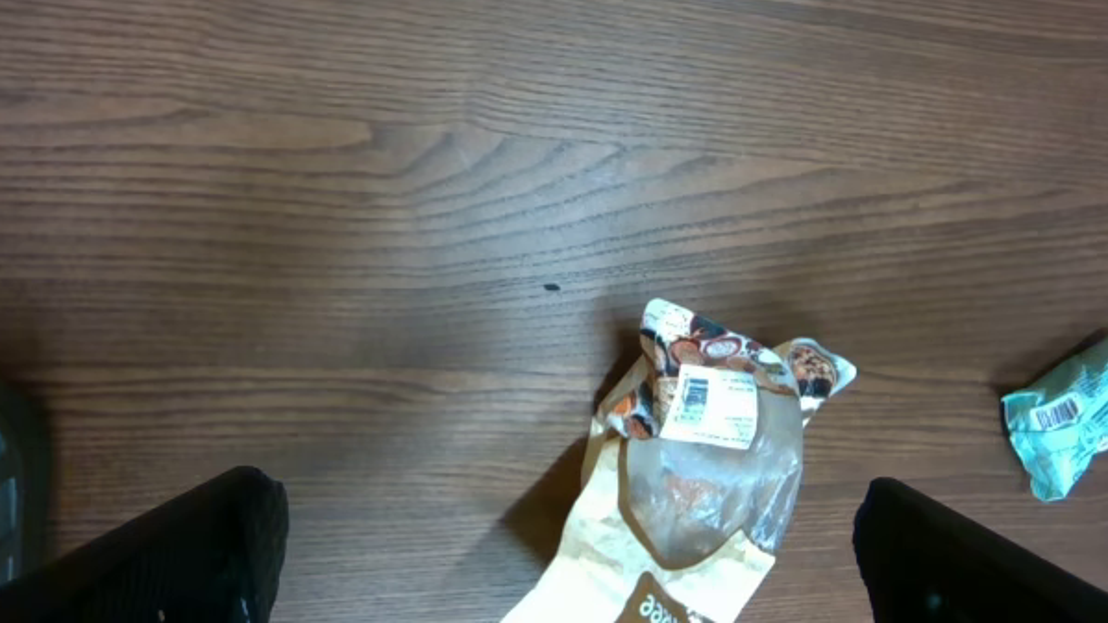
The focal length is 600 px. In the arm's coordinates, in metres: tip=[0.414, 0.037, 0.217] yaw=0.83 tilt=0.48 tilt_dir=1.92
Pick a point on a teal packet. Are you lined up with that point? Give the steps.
Teal packet: pixel (1079, 413)
Going straight down, the gripper lands at: (464, 341)
Offset right in the picture ≈ 0.381 m
Offset up in the picture ≈ -0.050 m
Picture right, in the arm's axes = (cos(yaw), sin(yaw)) = (cos(0.83), sin(0.83)) = (0.675, 0.738)
Picture up, in the arm's axes = (-sin(yaw), cos(yaw)) = (-0.738, 0.675)
Move = offset right · picture right + offset up · picture up = 0.381 · (0.675, 0.738) + (-0.050) · (-0.738, 0.675) = (0.294, 0.247) m
New position = tip + move = (0.414, 0.037) + (0.294, 0.247) = (0.708, 0.284) m
Distance to move = √(0.294² + 0.247²) = 0.384 m
Lined up (within 0.02 m)? 0.384 ≥ 0.02, so no
